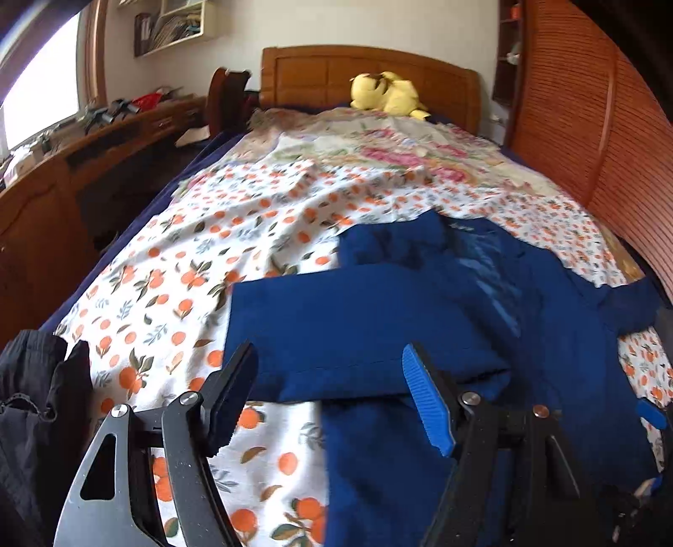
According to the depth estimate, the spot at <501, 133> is 1376mm from the camera.
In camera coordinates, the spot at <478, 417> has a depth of 61mm.
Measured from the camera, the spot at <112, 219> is 825mm away.
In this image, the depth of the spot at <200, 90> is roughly 1266mm.
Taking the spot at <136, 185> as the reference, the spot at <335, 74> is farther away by 360mm.
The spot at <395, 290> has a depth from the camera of 259mm.
